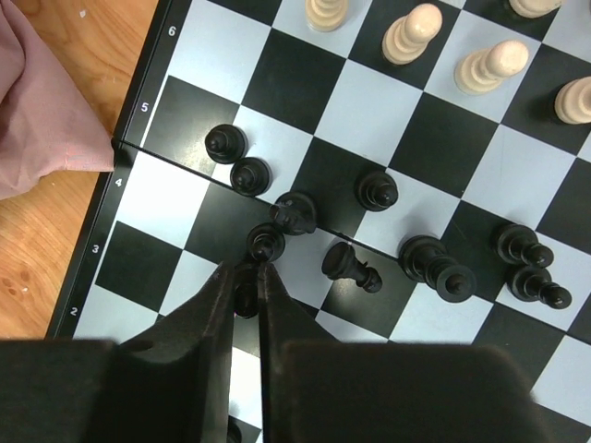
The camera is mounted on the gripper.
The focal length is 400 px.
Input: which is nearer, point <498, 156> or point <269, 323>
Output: Checking point <498, 156> against point <269, 323>, the one with less depth is point <269, 323>.
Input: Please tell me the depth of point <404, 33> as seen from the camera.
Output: In this image, the depth of point <404, 33> is roughly 13 cm.
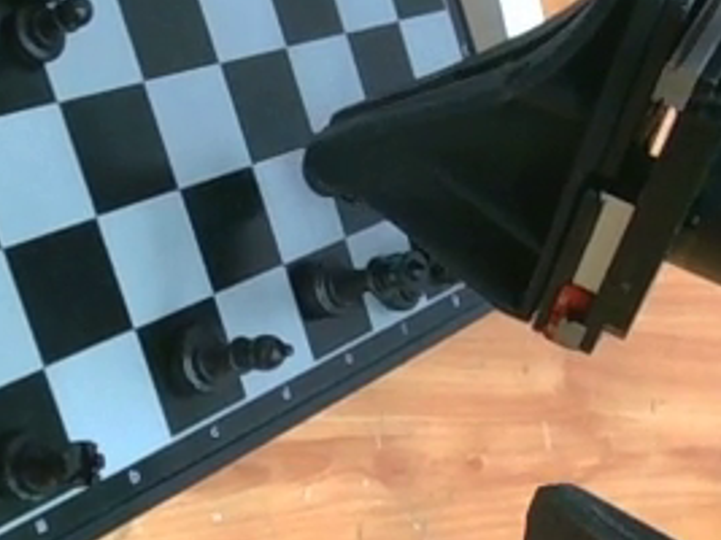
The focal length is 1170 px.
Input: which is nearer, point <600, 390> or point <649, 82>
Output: Checking point <600, 390> against point <649, 82>, the one with less depth is point <649, 82>.
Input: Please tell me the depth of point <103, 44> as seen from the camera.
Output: In this image, the depth of point <103, 44> is roughly 32 cm.
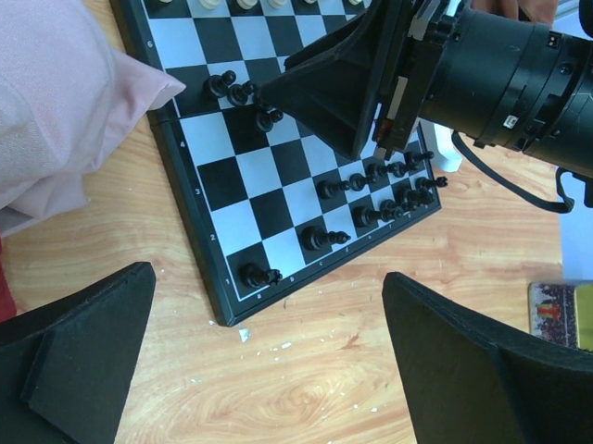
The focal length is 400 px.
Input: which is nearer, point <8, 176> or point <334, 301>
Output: Checking point <8, 176> against point <334, 301>, the one with less depth is point <8, 176>.
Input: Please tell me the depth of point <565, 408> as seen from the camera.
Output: In this image, the depth of point <565, 408> is roughly 6 cm.
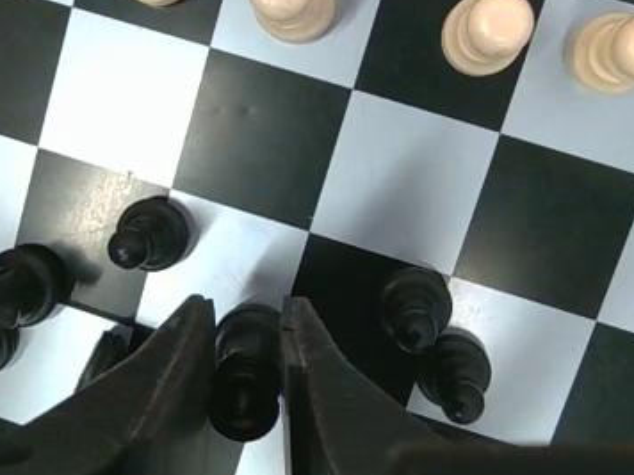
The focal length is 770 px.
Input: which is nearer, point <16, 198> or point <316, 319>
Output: Checking point <16, 198> against point <316, 319>, the one with less depth is point <316, 319>.
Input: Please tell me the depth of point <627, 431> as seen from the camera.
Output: In this image, the depth of point <627, 431> is roughly 17 cm.
